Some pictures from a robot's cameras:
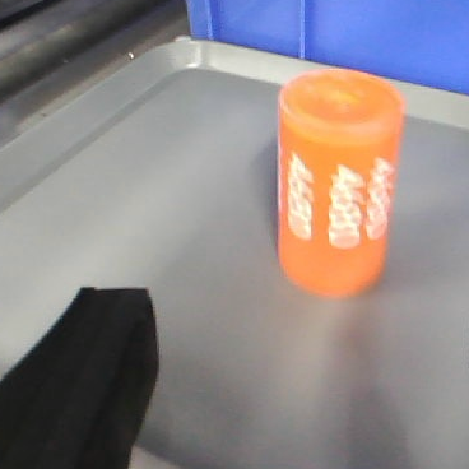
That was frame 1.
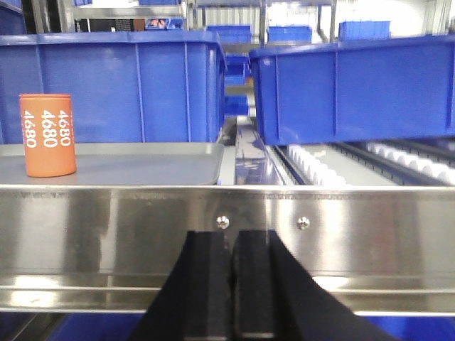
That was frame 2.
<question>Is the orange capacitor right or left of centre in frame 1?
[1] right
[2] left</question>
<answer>[1]</answer>
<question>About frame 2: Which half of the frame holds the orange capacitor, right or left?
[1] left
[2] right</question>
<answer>[1]</answer>
